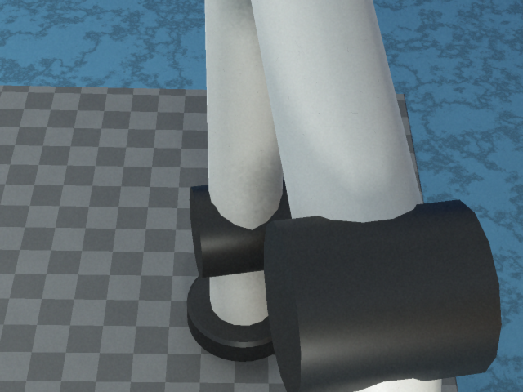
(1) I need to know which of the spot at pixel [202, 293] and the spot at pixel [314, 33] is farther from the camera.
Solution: The spot at pixel [202, 293].
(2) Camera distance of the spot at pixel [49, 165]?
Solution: 1.274 meters.
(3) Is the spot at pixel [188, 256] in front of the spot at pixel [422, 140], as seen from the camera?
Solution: Yes.
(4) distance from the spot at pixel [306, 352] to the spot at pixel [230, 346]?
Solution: 0.584 meters.
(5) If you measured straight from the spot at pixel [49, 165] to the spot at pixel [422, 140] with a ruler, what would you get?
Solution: 1.324 meters.
